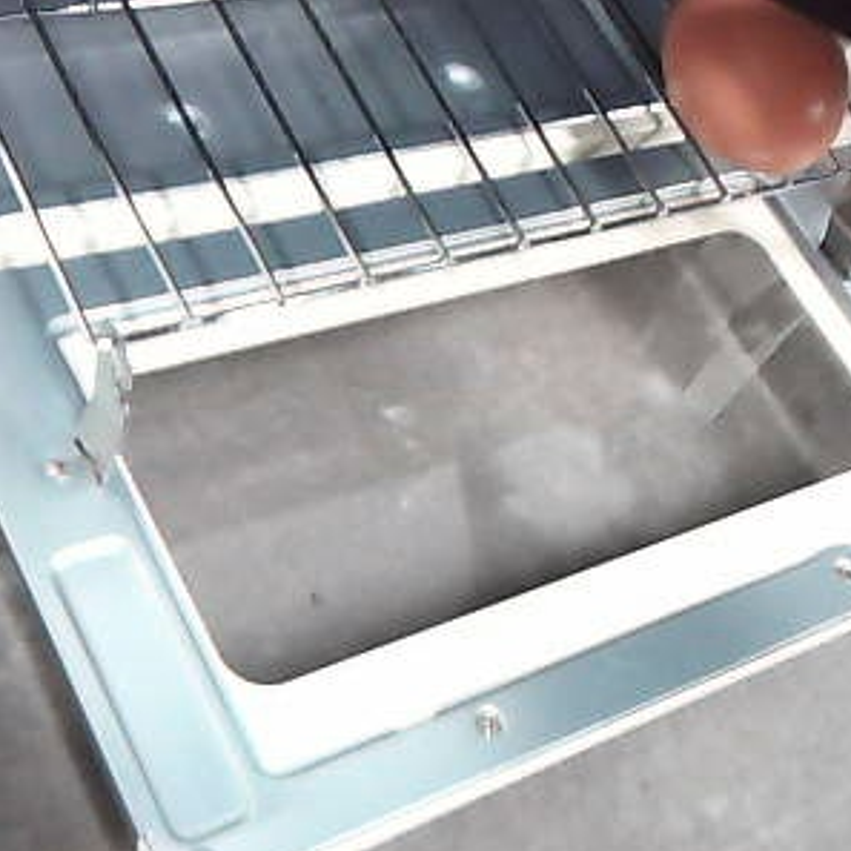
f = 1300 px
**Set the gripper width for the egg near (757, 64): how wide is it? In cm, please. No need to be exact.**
roughly 5 cm

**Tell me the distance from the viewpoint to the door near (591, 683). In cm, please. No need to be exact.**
roughly 33 cm

